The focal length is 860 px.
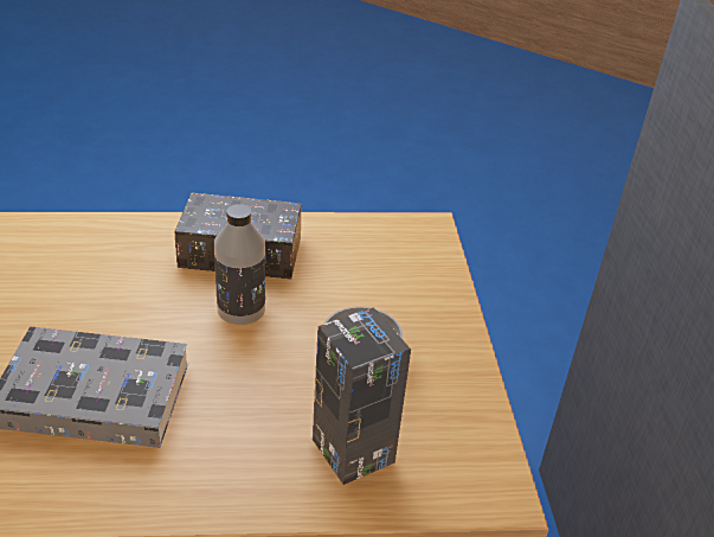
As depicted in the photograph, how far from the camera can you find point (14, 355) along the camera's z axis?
101.2cm

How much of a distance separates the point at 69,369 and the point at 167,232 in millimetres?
333

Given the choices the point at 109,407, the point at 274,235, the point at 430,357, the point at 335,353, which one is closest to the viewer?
the point at 335,353

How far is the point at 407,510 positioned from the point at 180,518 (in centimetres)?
23.9

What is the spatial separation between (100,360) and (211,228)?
261 millimetres

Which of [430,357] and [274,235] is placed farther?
[274,235]

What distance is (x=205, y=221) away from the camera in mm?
1200

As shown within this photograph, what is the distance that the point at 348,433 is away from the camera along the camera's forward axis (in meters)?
0.888

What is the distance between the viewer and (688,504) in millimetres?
1183

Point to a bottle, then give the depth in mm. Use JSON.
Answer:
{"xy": [239, 268], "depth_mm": 1073}

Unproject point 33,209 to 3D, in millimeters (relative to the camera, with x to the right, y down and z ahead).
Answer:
(-924, -169, 2427)

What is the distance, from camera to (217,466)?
0.947 m

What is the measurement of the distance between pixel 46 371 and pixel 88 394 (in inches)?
2.56

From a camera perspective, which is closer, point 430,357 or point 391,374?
point 391,374

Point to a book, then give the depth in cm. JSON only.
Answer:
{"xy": [89, 387], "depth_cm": 98.0}

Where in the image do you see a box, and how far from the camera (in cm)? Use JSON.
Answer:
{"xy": [359, 394], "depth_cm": 85.8}

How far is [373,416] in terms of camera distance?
0.894m

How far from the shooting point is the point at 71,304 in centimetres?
114.1

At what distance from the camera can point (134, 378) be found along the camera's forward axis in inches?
39.20

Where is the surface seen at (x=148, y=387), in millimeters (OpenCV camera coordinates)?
(-241, 137, 987)
